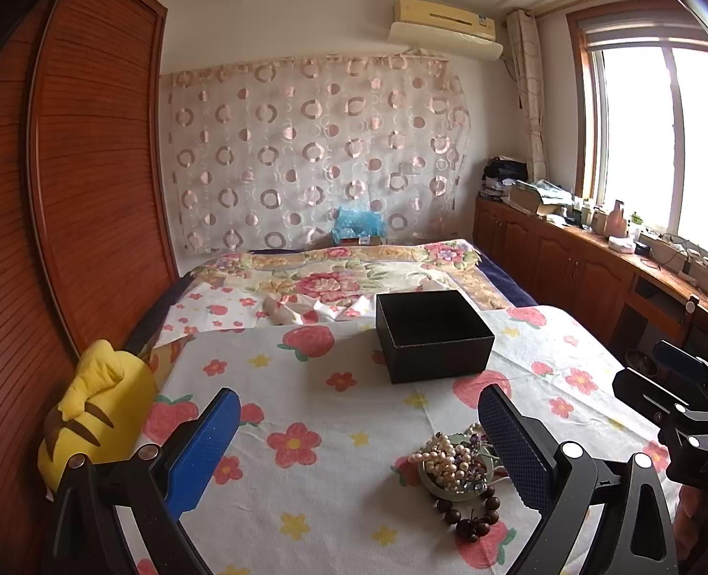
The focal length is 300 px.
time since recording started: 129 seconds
At what distance from the camera does the spot at pixel [544, 269] appear (m)? Just the number.
1.52
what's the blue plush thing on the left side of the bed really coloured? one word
yellow
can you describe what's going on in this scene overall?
it's a bedroom seen from a robot's camera, with gripper parts poking in at the bottom and right. a bed with floral and fruit-print covers fills the middle, with an open box and a pile of beaded jewellery on it. there's a wooden wardrobe on the left and a cluttered wooden counter under a bright window on the right.
i need the depth for the floral blanket located at [341, 277]
Measure in m. Just the number.
1.29
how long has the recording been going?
129 seconds
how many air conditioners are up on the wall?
just one
in the picture how much farther away the spot at pixel [472, 208] is than the spot at pixel [348, 57]
Measure in m. Just the number.
0.60
